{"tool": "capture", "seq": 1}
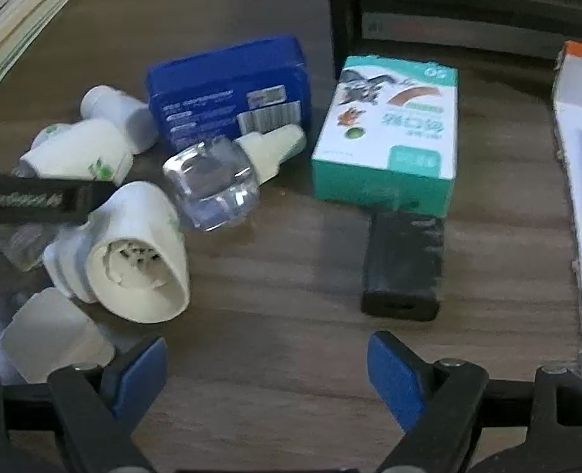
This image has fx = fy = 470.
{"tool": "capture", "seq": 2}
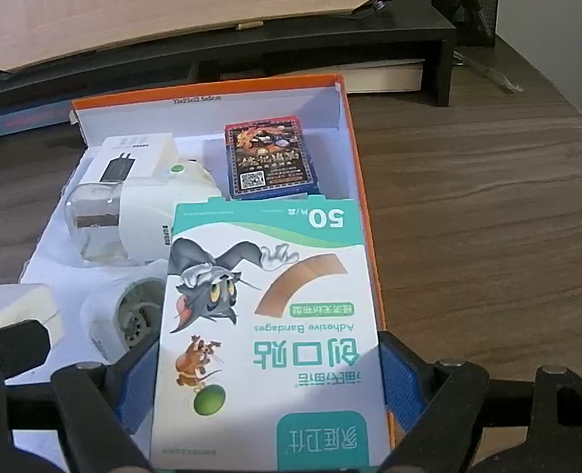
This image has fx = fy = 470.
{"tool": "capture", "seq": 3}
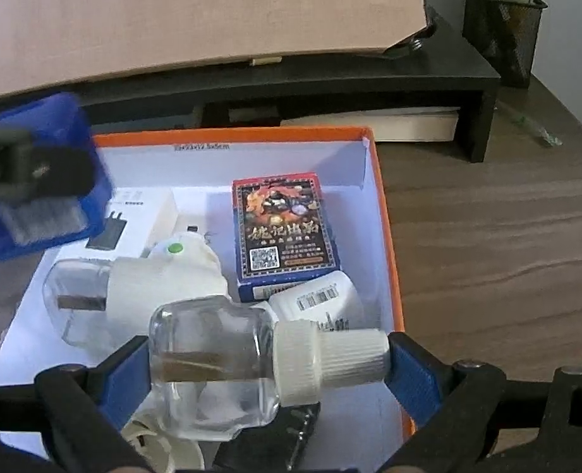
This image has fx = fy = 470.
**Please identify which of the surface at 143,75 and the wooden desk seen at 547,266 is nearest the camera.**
The wooden desk seen at 547,266

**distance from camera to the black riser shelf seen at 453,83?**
30.7 centimeters

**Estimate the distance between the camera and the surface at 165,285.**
21.3 centimeters

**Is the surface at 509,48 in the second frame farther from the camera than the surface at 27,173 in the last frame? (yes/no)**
Yes

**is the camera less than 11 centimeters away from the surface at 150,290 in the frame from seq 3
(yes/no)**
No

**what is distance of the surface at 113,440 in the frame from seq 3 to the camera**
6.5 centimeters

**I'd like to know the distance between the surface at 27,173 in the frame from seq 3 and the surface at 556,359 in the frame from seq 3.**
26.1 centimeters

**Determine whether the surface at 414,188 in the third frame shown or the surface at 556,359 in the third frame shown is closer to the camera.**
The surface at 556,359 in the third frame shown

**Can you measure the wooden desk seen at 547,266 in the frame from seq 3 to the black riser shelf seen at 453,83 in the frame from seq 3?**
14.1 centimeters

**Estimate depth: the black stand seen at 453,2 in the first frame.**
25.1 centimeters

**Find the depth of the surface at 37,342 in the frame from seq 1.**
17.8 centimeters

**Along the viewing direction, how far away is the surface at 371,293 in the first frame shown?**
19.3 centimeters

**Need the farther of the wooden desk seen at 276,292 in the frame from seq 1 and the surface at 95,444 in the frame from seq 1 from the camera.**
The wooden desk seen at 276,292 in the frame from seq 1

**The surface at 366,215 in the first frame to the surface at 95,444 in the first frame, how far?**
19.7 centimeters

